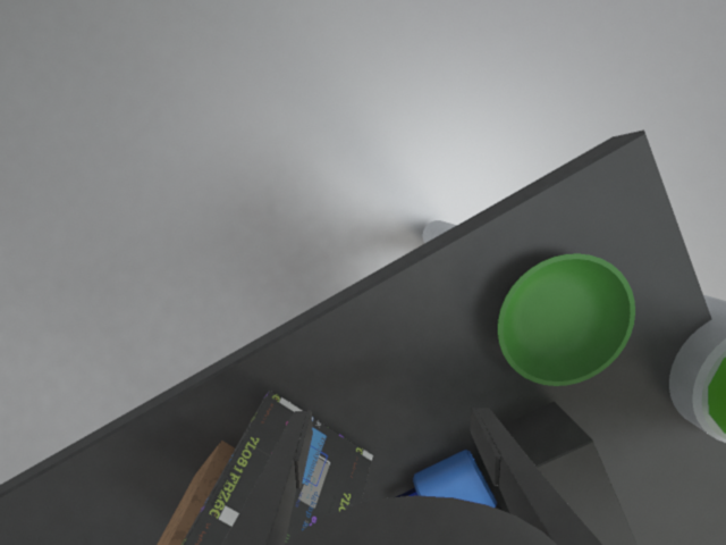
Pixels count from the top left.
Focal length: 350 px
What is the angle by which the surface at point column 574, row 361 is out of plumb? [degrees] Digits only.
49
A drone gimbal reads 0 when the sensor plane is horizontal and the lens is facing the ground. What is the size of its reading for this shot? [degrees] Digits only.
13
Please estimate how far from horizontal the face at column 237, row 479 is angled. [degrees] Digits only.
61
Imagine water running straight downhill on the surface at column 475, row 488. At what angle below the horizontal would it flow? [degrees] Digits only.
0
